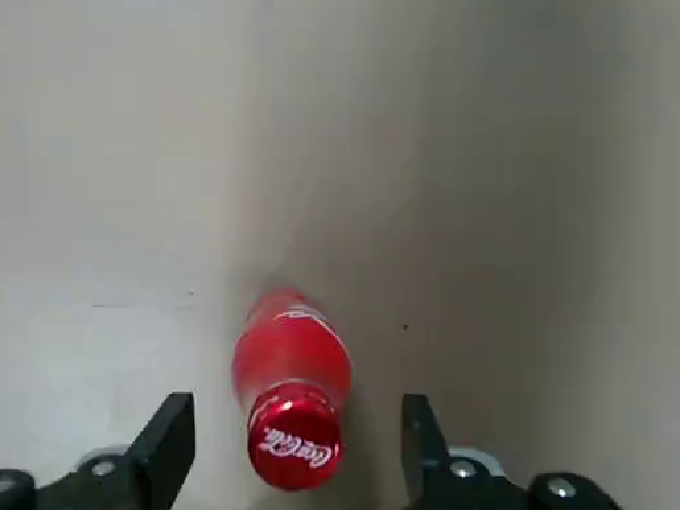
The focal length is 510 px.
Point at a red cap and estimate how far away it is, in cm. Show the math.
Location: (293, 422)
Opposite edges: (295, 382), (295, 489)
Apparent size = 489 - 382 = 107 px
True size ≈ 3.0 cm
Distance = focal length * true size / apparent size = 510 * 3.0 / 107 = 14.3 cm
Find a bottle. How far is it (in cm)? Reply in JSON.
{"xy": [291, 366], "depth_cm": 17.3}
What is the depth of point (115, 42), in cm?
31.5
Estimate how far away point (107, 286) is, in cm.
31.9
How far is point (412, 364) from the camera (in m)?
0.338
